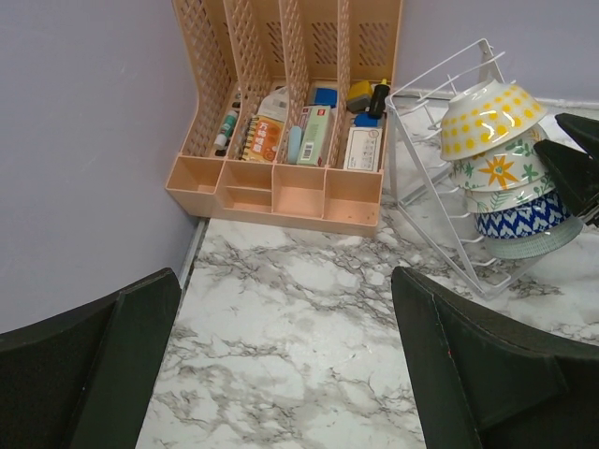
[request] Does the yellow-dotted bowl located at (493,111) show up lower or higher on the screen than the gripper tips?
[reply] higher
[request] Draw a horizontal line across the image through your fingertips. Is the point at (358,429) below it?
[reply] yes
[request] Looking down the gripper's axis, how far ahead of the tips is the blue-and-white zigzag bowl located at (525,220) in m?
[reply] 0.19
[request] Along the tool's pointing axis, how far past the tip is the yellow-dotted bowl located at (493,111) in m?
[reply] 0.25
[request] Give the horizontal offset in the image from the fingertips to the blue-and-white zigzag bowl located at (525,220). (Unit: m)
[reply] 0.26 to the right
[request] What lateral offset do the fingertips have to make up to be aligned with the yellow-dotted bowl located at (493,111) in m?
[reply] 0.21 to the right
